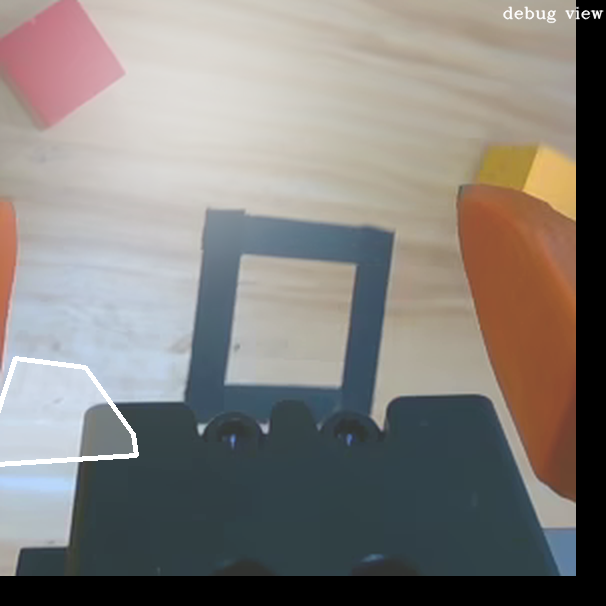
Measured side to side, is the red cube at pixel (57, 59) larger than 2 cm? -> Yep
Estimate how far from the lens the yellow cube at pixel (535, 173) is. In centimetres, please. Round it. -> Approx. 38 cm
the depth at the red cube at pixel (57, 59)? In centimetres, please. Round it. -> Approx. 32 cm
